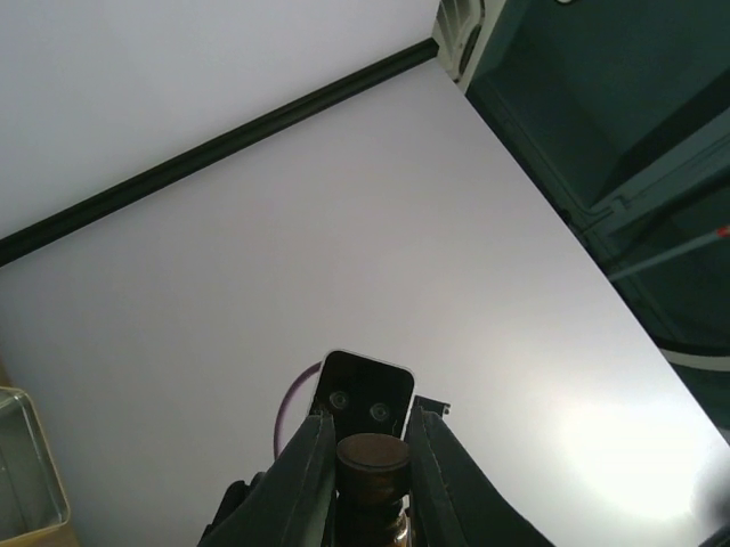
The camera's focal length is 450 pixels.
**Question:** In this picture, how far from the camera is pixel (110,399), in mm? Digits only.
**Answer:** 715

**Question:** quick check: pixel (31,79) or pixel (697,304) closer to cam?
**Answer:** pixel (31,79)

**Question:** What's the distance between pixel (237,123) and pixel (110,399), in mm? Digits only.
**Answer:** 527

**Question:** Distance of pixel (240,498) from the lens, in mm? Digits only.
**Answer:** 177

